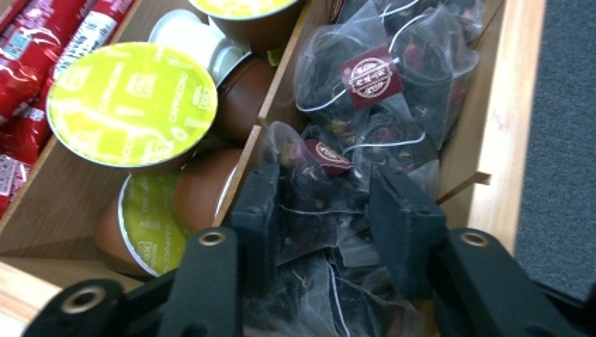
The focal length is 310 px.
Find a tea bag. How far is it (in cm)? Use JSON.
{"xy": [437, 62], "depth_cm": 11.2}
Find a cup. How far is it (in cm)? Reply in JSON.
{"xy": [180, 31], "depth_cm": 14.3}
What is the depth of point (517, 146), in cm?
8.8
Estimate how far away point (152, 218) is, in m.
0.12
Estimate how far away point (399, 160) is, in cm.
12.5
